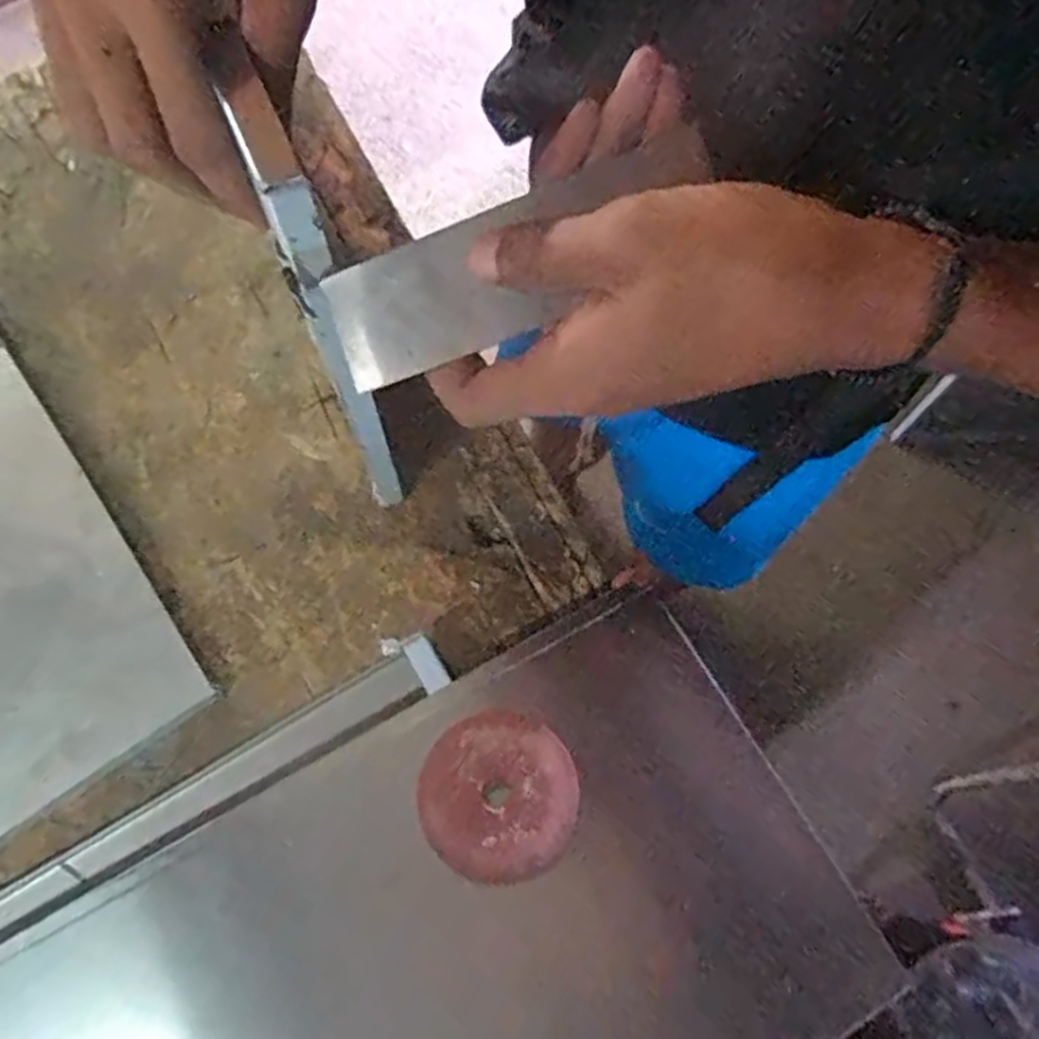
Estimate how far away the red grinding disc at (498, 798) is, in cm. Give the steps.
Edge pixels: (498, 710), (498, 885)
Physical size ≈ 10.1 cm
Apparent size = 885 − 710 = 175 px
Focal length ≈ 740 px
Distance = focal length × physical size / apparent size = 740 × 10.1 / 175 = 42.7 cm
